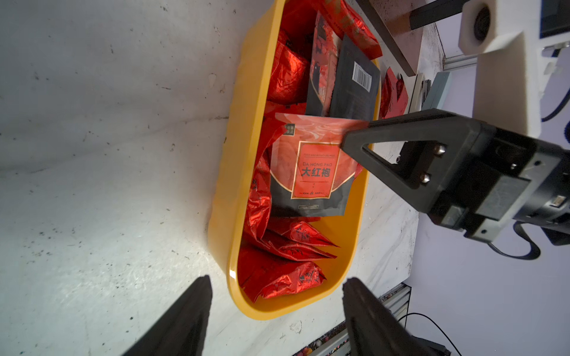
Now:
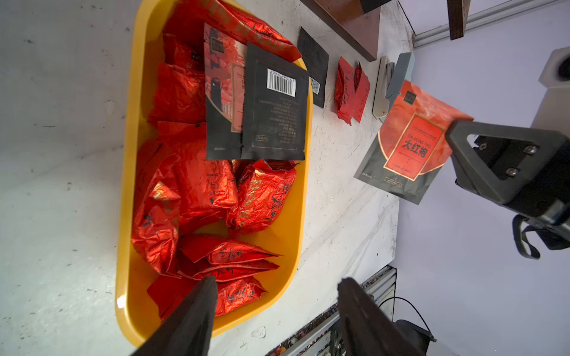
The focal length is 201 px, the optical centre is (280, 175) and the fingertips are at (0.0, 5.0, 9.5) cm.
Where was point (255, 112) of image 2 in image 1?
[341, 101]
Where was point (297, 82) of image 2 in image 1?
[372, 79]
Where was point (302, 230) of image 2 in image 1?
[360, 223]
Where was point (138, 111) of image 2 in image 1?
[268, 78]
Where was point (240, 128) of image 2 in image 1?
[327, 114]
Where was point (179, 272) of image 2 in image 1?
[269, 242]
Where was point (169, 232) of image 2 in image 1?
[268, 200]
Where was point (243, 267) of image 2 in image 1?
[312, 250]
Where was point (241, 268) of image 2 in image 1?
[310, 250]
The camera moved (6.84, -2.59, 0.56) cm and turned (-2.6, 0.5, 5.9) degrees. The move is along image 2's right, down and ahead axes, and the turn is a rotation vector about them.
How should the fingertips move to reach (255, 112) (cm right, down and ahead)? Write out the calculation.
Same point in image 1: (341, 101)
Lens distortion: small
Corrected for the turn = (341, 101) rotated by (2.6, -0.5, -5.9) degrees = (332, 85)
Shift in x = 332 − 255 = 77 px
Pixels from centre = 332 − 280 = 52 px
Depth = (focal length × move right − pixels from centre × move ahead) / shift = (201 × 6.84 − 52 × 0.56) / 77 = (1374.84 − 29.12) / 77 = 1345.72 / 77 = 17.5 cm
Right of the camera ≈ -2.2 cm
Down from the camera ≈ -5.1 cm
Offset = (right, down, depth) − fingertips = (-2.2, -5.1, 17.5) − (0.0, 5.0, 9.5) = (-2.2, -10.1, 8.0) cm
If I closed now, would that point be between the fingertips? no
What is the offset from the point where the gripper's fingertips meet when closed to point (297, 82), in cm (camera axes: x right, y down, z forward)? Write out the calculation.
Same point in image 1: (372, 79)
Lens distortion: small
Corrected for the turn = (372, 79) rotated by (2.6, -0.5, -5.9) degrees = (361, 59)
Shift in x = 361 − 297 = 64 px
Pixels from centre = 361 − 280 = 81 px
Depth = (focal length × move right − pixels from centre × move ahead) / shift = (201 × 6.84 − 81 × 0.56) / 64 = (1374.84 − 45.36) / 64 = 1329.48 / 64 = 20.8 cm
Right of the camera ≈ 1.7 cm
Down from the camera ≈ -9.0 cm
Offset = (right, down, depth) − fingertips = (1.7, -9.0, 20.8) − (0.0, 5.0, 9.5) = (1.7, -14.0, 11.3) cm
If I closed now, would that point be between the fingertips? no
